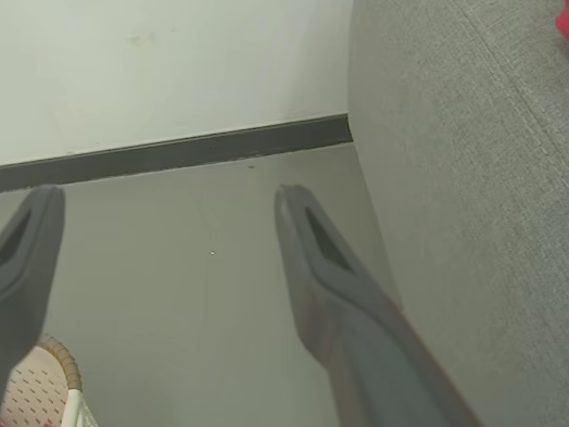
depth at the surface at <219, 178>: 0.743 m
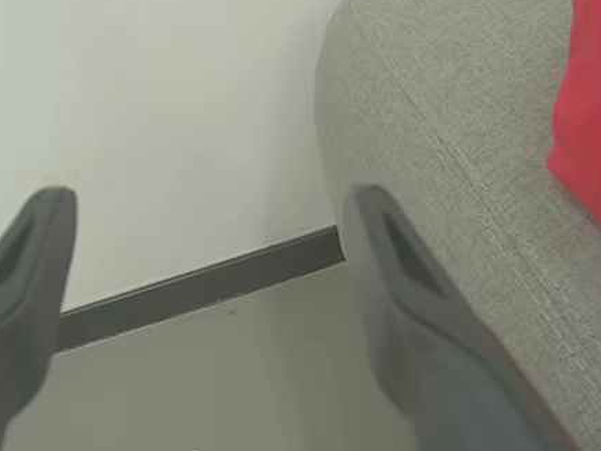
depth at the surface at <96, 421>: 0.659 m
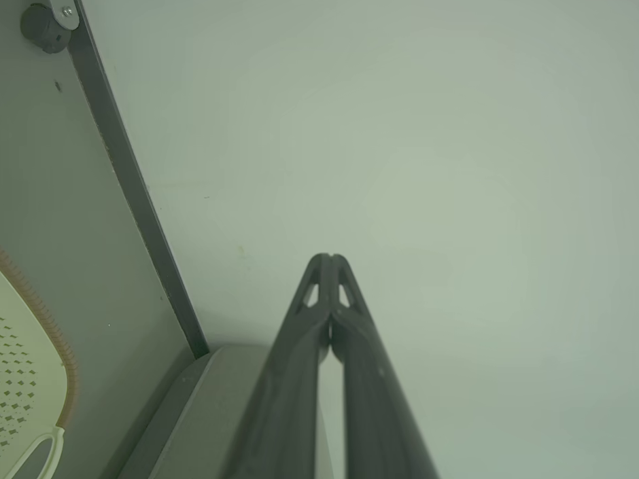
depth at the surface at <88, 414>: 0.559 m
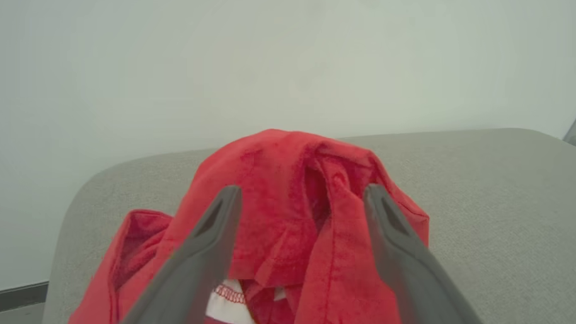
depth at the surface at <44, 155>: 0.480 m
